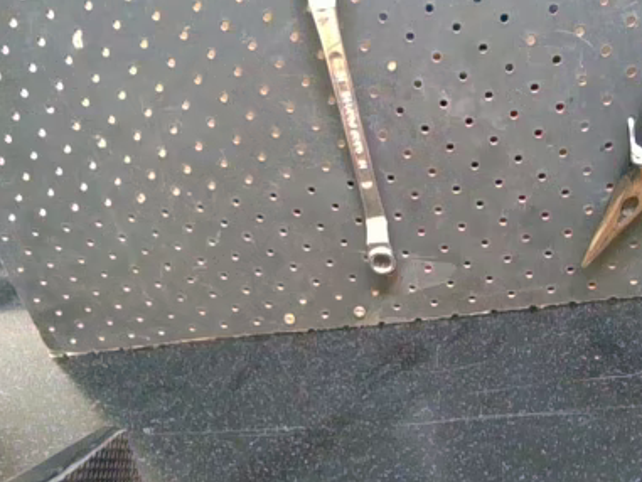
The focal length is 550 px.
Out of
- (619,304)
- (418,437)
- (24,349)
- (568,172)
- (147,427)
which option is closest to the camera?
(418,437)

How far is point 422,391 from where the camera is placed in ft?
1.03

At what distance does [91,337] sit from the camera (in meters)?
0.44

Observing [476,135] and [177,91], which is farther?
[177,91]

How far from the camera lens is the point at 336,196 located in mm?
350

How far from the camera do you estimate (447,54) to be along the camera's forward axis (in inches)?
11.85

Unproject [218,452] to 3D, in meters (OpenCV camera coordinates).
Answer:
(-0.058, 0.121, 0.317)

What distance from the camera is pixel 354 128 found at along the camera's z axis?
32.0cm

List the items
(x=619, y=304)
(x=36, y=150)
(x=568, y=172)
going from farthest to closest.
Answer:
(x=36, y=150) > (x=619, y=304) > (x=568, y=172)

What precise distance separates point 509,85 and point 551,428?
188 mm

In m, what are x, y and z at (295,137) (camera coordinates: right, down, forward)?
(-0.014, -0.063, 0.340)

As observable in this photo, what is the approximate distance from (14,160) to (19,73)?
60mm

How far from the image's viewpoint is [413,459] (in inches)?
10.79

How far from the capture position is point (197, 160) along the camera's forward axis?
361 mm

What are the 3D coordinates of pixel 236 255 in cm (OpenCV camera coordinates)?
(-5.6, 1.0, 38.4)

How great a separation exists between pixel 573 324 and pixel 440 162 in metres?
0.13

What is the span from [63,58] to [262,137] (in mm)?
128

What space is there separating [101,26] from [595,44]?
0.923ft

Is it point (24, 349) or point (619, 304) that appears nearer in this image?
point (619, 304)

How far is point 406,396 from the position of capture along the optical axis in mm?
312

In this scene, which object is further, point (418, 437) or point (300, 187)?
point (300, 187)

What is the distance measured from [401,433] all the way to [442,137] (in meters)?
0.17

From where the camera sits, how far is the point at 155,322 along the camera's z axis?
42.2 centimetres
